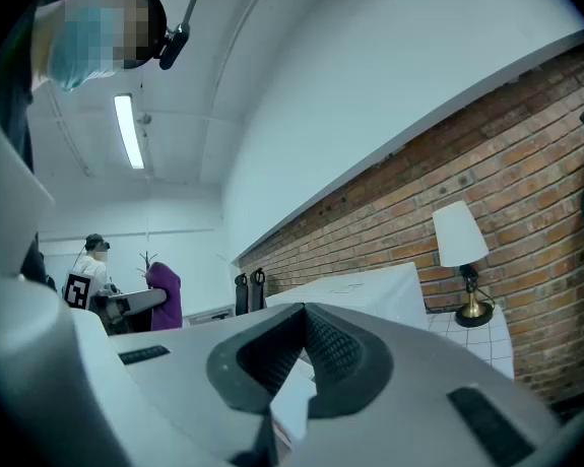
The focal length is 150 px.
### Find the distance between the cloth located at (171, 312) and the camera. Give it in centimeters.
22.3 cm

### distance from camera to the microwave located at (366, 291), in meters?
0.282 m

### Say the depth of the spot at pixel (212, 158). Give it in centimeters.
224.3 cm

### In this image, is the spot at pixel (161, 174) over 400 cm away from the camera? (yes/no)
no

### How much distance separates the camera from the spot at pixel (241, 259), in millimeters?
2617 mm

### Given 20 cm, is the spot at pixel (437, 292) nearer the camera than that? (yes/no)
no

